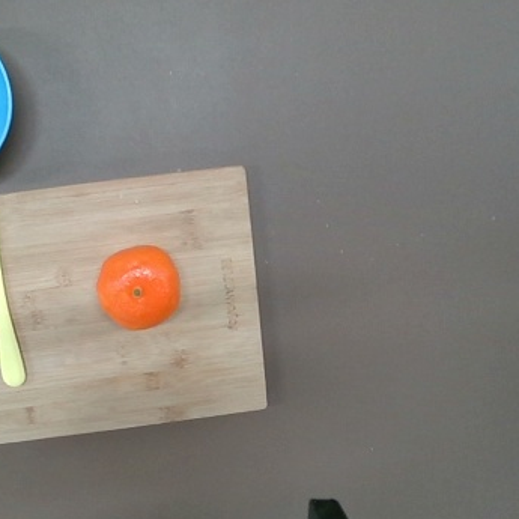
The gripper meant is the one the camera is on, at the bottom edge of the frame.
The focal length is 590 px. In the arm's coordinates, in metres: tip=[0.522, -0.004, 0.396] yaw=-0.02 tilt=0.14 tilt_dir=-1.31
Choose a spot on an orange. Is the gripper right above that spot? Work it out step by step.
Orange: at (137, 285)
Spot straight below the gripper: (146, 277)
Error right in the image ≈ -0.008 m
Error up in the image ≈ -0.006 m
Image right, in the arm's axes = (cos(yaw), sin(yaw)) = (cos(-0.02), sin(-0.02)) = (1.000, -0.020)
Image up, in the arm's axes = (-sin(yaw), cos(yaw)) = (0.020, 1.000)
Move = error right · image right + error up · image up = -0.008 · (1.000, -0.020) + (-0.006) · (0.020, 1.000) = (-0.008, -0.006) m
Goal = tip + move = (0.522, -0.004) + (-0.008, -0.006) = (0.514, -0.010) m
Length of the move = √((-0.008)² + (-0.006)²) = 0.010 m
Lined up (within 0.02 m)? 0.010 < 0.02, so yes
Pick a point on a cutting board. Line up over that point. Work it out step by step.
Cutting board: at (98, 376)
Spot straight below the gripper: (146, 277)
Error right in the image ≈ -0.049 m
Error up in the image ≈ -0.106 m
Image right, in the arm's axes = (cos(yaw), sin(yaw)) = (cos(-0.02), sin(-0.02)) = (1.000, -0.020)
Image up, in the arm's axes = (-sin(yaw), cos(yaw)) = (0.020, 1.000)
Move = error right · image right + error up · image up = -0.049 · (1.000, -0.020) + (-0.106) · (0.020, 1.000) = (-0.051, -0.105) m
Goal = tip + move = (0.522, -0.004) + (-0.051, -0.105) = (0.471, -0.109) m
Length of the move = √((-0.051)² + (-0.105)²) = 0.117 m
Lined up before the move (within 0.02 m)? 0.117 ≥ 0.02, so no
